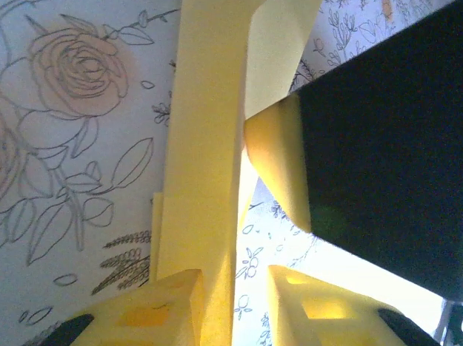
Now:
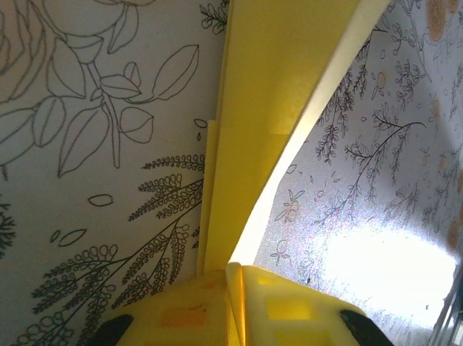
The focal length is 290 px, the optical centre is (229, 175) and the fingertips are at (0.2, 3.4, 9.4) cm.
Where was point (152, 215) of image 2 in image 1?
[114, 287]
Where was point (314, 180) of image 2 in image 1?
[272, 236]
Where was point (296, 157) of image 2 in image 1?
[252, 218]
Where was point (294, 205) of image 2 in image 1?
[253, 262]
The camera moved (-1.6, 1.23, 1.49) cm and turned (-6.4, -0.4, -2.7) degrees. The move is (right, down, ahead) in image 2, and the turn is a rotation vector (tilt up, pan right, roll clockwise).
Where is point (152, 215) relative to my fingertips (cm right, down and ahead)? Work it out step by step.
Match in image 1: (114, 287)
Lens distortion: small
With the camera's turn undone = (114, 287) rotated by (6.4, 0.4, 2.7) degrees = (116, 246)
Disparity in x = 116 - 152 = -36 px
Pixels from centre = 116 - 229 = -113 px
Depth = (focal length × move right - pixels from centre × move ahead) / disparity = (290 × (-1.6) - (-113) × 1.49) / (-36) = (-464 - (-168.37)) / (-36) = -295.63 / (-36) = 8.2 cm
Right of the camera = (x - centre x) × depth / focal length = (152 - 229) × 8.2 / 290 = -2.2 cm
Down from the camera = (y - centre y) × depth / focal length = (215 - 175) × 8.2 / 290 = 1.1 cm
Offset = (right, down, depth) - fingertips = (-2.2, 1.1, 8.2) - (0.2, 3.4, 9.4) = (-2.4, -2.3, -1.2) cm
Between the fingers? no
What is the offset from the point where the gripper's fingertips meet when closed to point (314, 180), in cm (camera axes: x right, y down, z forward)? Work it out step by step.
Match in image 1: (272, 236)
Lens distortion: small
With the camera's turn undone = (272, 236) rotated by (6.4, 0.4, 2.7) degrees = (271, 205)
Disparity in x = 271 - 314 = -43 px
Pixels from centre = 271 - 229 = 42 px
Depth = (focal length × move right - pixels from centre × move ahead) / disparity = (290 × (-1.6) - 42 × 1.49) / (-43) = (-464 - 62.58) / (-43) = -526.58 / (-43) = 12.2 cm
Right of the camera = (x - centre x) × depth / focal length = (314 - 229) × 12.2 / 290 = 3.6 cm
Down from the camera = (y - centre y) × depth / focal length = (180 - 175) × 12.2 / 290 = 0.2 cm
Offset = (right, down, depth) - fingertips = (3.6, 0.2, 12.2) - (0.2, 3.4, 9.4) = (3.4, -3.2, 2.8) cm
Between the fingers? no
